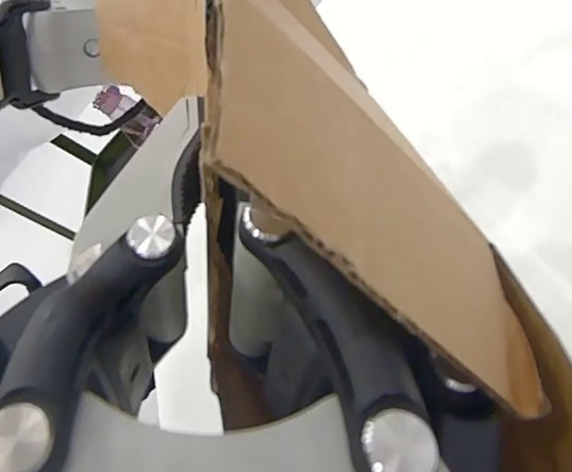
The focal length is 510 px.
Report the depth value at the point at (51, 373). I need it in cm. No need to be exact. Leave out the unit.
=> 7
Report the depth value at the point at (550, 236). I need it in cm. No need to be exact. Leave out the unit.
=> 32
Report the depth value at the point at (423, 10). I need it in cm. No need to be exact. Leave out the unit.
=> 45
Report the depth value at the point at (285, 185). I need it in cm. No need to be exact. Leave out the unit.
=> 7
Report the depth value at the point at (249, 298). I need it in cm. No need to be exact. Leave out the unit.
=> 9
